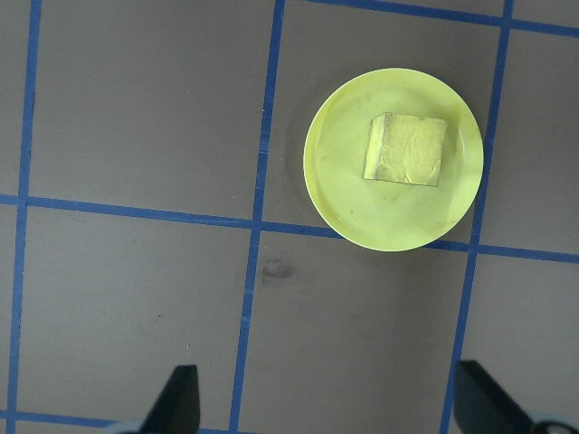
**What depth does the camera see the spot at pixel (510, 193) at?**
About 0.450 meters

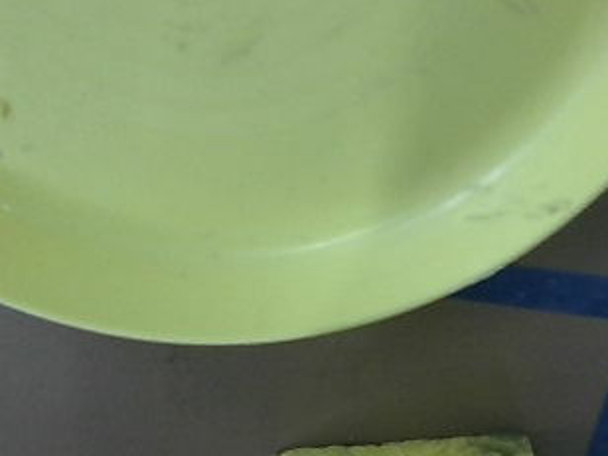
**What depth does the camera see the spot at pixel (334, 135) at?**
About 0.176 meters

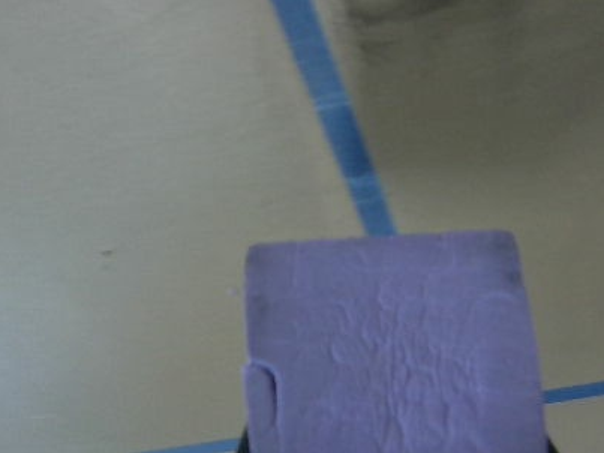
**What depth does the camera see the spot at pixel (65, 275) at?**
About 0.250 meters

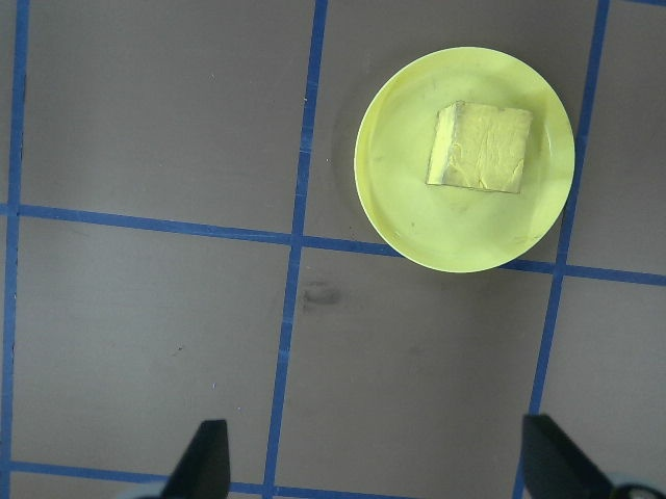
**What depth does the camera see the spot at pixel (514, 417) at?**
About 0.450 meters

